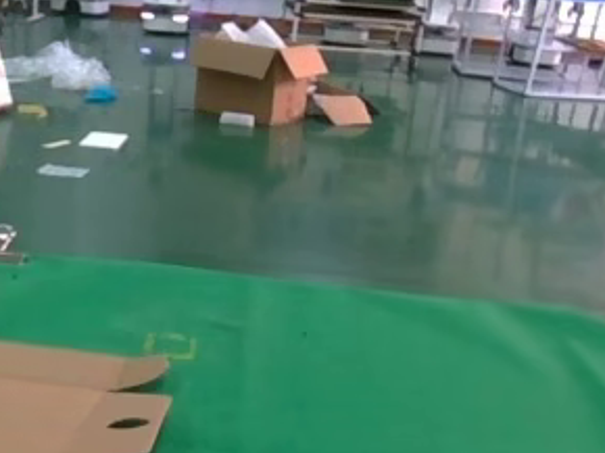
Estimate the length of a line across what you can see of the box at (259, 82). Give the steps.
Real span ≈ 58.5 cm
Opposite edges: (197, 76), (307, 87)
Span in pixels = √((307 − 197)² + (87 − 76)²) = 111 px
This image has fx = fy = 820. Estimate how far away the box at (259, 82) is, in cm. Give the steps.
Distance from the camera = focal length × real span / span in pixels = 820 × 58.5 / 111 = 432.2 cm
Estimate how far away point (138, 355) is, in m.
0.618
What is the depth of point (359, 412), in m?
0.569
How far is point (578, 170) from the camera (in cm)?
390.3
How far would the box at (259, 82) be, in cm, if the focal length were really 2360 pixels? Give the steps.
Distance from the camera = focal length × real span / span in pixels = 2360 × 58.5 / 111 = 1243.8 cm
